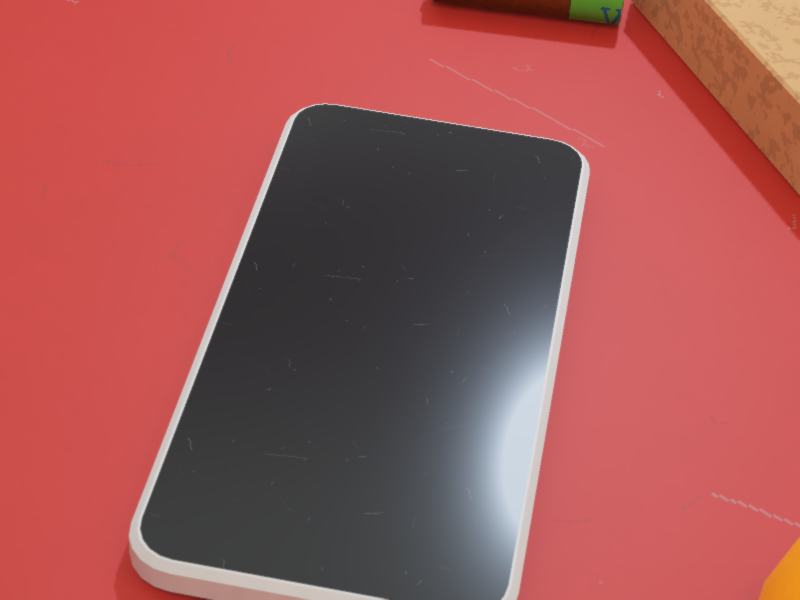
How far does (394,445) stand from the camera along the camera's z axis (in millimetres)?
364

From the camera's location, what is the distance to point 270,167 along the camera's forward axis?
43.0cm

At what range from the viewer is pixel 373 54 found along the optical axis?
0.48 meters

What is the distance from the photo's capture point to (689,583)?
354mm

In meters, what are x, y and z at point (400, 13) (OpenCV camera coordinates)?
(0.000, -0.076, 0.495)

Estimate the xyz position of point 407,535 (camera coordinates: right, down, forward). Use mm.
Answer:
(1, 43, 347)

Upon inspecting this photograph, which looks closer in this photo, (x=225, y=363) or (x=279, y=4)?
(x=225, y=363)

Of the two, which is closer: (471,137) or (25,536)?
(25,536)

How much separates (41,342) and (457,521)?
10.0cm

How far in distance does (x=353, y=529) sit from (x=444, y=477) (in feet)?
0.07

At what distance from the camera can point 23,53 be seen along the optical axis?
469mm

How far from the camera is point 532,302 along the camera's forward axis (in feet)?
1.31

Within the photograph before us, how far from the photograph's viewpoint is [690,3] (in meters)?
0.48

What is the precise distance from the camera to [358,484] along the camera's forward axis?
14.00 inches

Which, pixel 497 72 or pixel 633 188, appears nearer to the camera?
pixel 633 188

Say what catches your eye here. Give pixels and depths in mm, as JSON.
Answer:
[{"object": "phone", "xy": [373, 370], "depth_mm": 380}]

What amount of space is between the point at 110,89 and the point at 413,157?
8.1 centimetres
